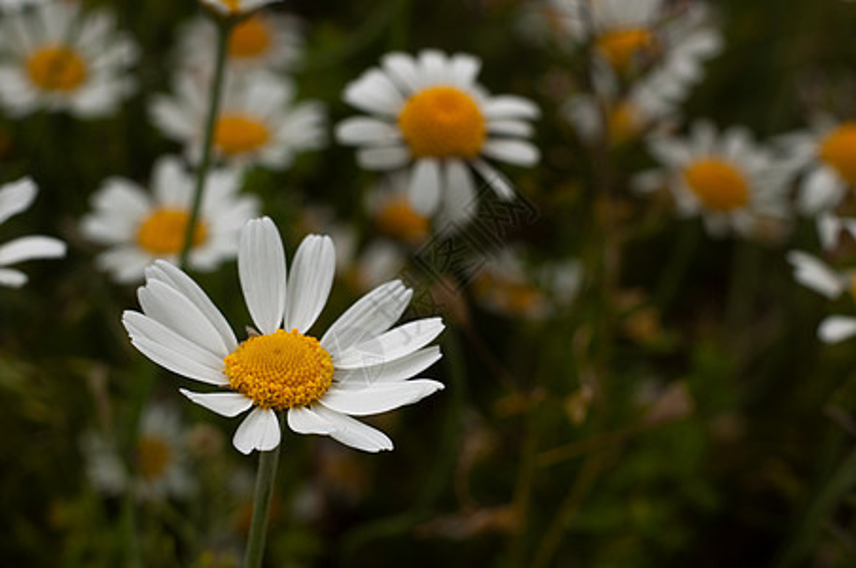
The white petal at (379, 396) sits 164 millimetres from the camera.
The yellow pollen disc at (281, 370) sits 168 millimetres from the camera.
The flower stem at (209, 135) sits 217 millimetres from the camera.
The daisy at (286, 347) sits 171 millimetres from the camera.
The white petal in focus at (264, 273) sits 176 millimetres from the camera.
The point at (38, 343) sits 272 millimetres from the camera.
